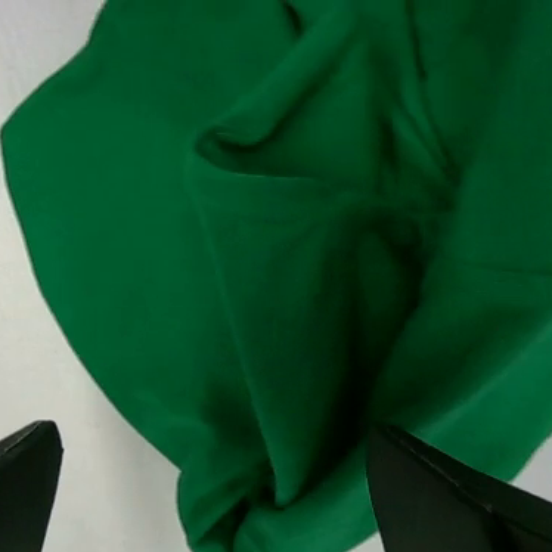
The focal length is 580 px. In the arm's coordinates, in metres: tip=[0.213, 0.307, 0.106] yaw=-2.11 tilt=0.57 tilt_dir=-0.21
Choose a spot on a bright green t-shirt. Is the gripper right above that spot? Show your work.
Bright green t-shirt: at (411, 136)
Going straight down, the gripper lands at: (262, 327)
Offset right in the picture ≈ 0.047 m
Offset up in the picture ≈ 0.072 m
Picture right, in the arm's axes = (cos(yaw), sin(yaw)) = (cos(-2.11), sin(-2.11)) = (-0.513, -0.858)
Picture up, in the arm's axes = (-sin(yaw), cos(yaw)) = (0.858, -0.513)
Move = offset right * picture right + offset up * picture up = 0.047 * (-0.513, -0.858) + 0.072 * (0.858, -0.513) = (0.038, -0.077) m
New position = tip + move = (0.213, 0.307) + (0.038, -0.077) = (0.251, 0.230) m
Distance to move = sqrt(0.038^2 + (-0.077)^2) = 0.086 m
Lined up (within 0.02 m)? 0.086 >= 0.02, so no
